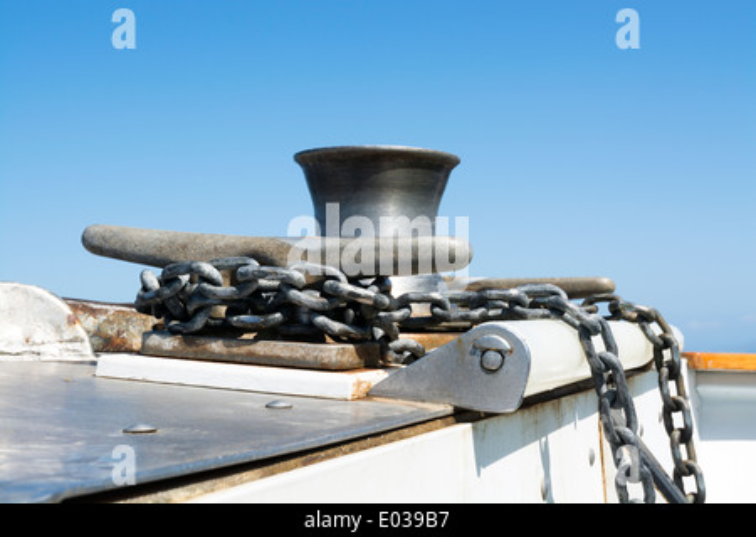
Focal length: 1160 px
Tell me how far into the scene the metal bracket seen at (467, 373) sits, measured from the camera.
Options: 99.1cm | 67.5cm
99.1cm
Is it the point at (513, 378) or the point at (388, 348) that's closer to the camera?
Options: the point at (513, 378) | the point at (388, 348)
the point at (513, 378)
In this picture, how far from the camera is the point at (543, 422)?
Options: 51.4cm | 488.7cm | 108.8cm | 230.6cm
108.8cm
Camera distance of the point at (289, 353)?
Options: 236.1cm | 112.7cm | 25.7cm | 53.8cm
112.7cm
